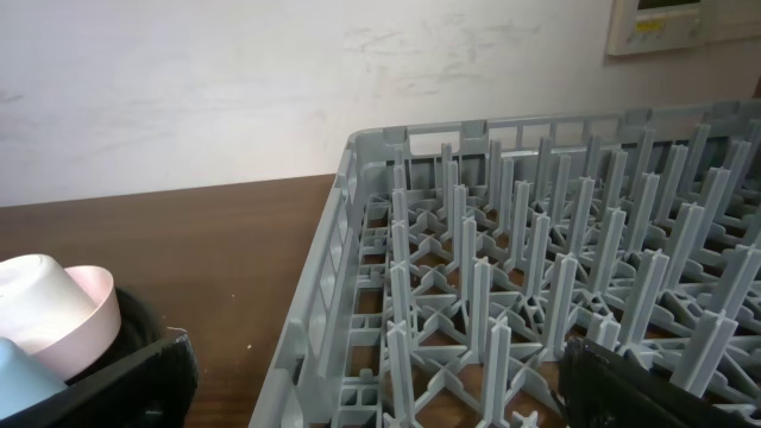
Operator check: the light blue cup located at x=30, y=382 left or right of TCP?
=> Left.
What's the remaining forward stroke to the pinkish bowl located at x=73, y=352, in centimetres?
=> 14.6 centimetres.
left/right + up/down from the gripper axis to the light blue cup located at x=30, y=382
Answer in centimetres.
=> Left by 21.0 centimetres and down by 11.8 centimetres.
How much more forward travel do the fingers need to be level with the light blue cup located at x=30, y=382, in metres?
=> 0.095 metres.
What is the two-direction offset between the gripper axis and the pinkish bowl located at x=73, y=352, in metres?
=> Left by 0.232 metres and down by 0.146 metres.
